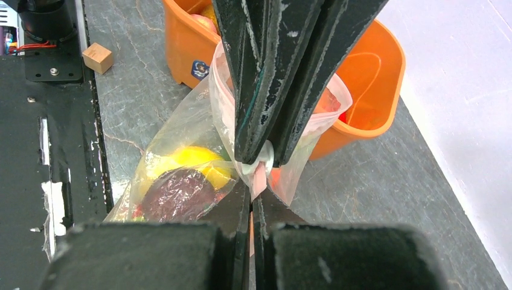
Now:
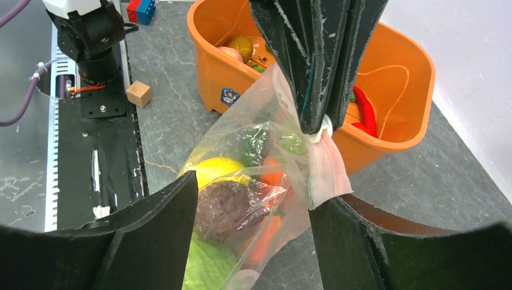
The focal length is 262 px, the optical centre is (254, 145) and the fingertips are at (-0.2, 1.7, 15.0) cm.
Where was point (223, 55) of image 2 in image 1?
[196, 24]
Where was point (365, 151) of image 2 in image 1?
[334, 136]
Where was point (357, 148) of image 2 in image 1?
[327, 133]
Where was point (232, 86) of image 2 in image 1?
[204, 59]
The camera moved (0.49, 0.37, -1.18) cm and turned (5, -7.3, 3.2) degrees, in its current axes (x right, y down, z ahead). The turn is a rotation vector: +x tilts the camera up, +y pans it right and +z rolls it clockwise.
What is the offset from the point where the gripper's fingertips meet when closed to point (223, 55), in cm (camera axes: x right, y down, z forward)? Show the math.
Same point in image 1: (196, 24)
Lens distortion: small
Corrected for the turn = (196, 24) rotated by (-5, 7.3, -3.2) degrees = (226, 55)
Shift in x = 226 - 223 = 3 px, too small to triangulate
Estimated depth: about 34.9 cm
Right of the camera = (x - centre x) * depth / focal length = (223 - 254) * 34.9 / 262 = -4.1 cm
Down from the camera = (y - centre y) * depth / focal length = (55 - 145) * 34.9 / 262 = -12.0 cm
Offset = (right, down, depth) - fingertips = (-4.1, -12.0, 34.9) - (-0.2, 1.7, 15.0) = (-3.9, -13.7, 19.9) cm
Between the fingers? no
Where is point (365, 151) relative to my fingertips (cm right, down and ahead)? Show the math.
Same point in image 1: (334, 136)
Lens distortion: small
Corrected for the turn = (334, 136) rotated by (-5, 7.3, -3.2) degrees = (372, 153)
Shift in x = 372 - 365 = 7 px, too small to triangulate
Estimated depth: about 35.8 cm
Right of the camera = (x - centre x) * depth / focal length = (365 - 254) * 35.8 / 262 = 15.2 cm
Down from the camera = (y - centre y) * depth / focal length = (151 - 145) * 35.8 / 262 = 0.8 cm
Offset = (right, down, depth) - fingertips = (15.2, 0.8, 35.8) - (-0.2, 1.7, 15.0) = (15.4, -0.9, 20.8) cm
Between the fingers? no
